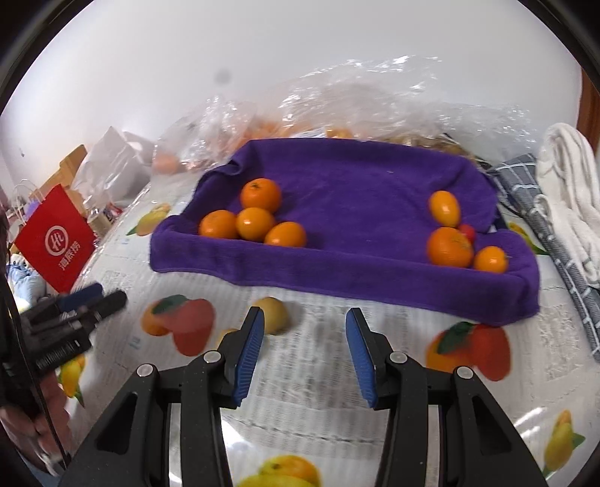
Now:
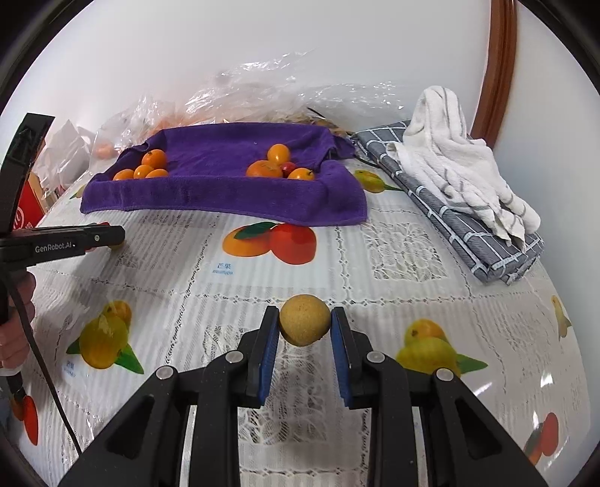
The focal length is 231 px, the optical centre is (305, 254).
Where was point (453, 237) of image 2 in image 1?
[587, 319]
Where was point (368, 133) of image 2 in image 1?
[508, 171]
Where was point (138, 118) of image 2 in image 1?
[210, 124]
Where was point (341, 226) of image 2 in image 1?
[523, 321]
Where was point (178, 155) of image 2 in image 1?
[287, 181]
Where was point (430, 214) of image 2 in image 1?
[573, 291]
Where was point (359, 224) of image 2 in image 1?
[534, 315]
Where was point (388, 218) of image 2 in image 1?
[548, 300]
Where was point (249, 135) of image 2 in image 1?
[381, 160]
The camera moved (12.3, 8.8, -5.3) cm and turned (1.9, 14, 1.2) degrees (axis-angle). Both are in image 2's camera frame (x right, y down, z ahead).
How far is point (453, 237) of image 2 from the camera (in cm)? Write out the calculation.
Same point in image 1: (587, 319)
Lens distortion: too large to triangulate
Estimated depth ≈ 21.0 cm
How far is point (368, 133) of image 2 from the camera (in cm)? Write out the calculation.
Same point in image 1: (508, 171)
Lens distortion: too large to triangulate
Estimated depth ≈ 33.9 cm
